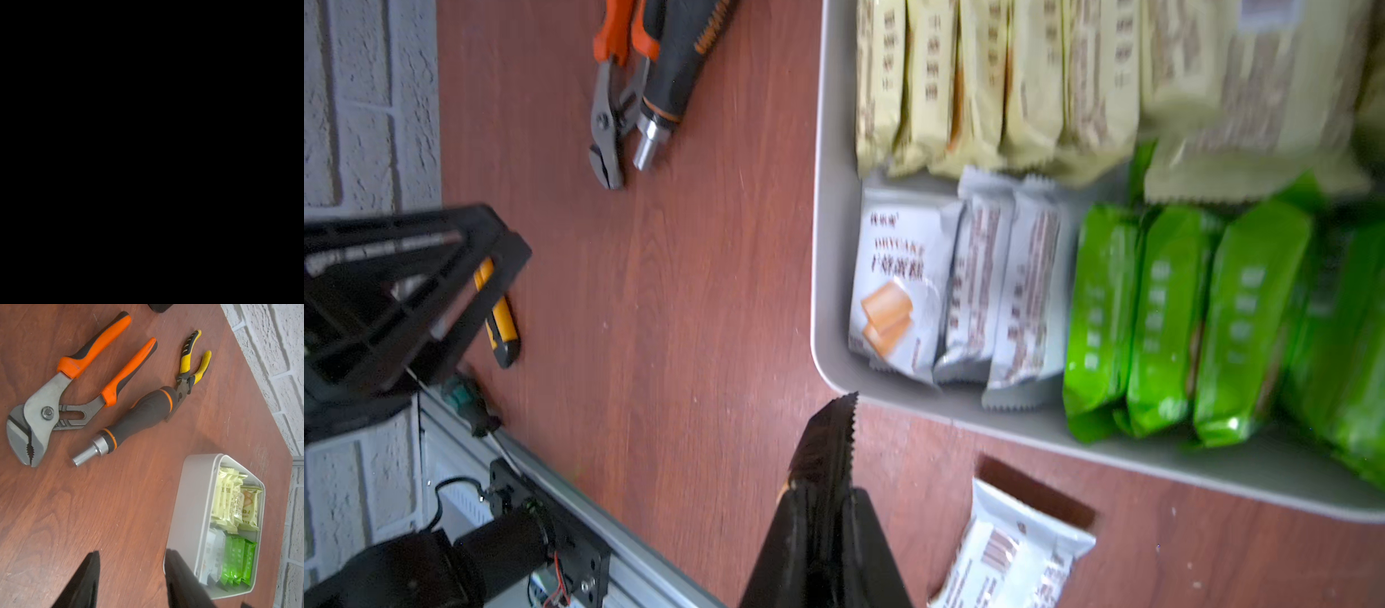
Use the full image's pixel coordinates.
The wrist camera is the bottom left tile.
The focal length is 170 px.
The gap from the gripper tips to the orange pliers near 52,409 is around one hundred thirty millimetres.
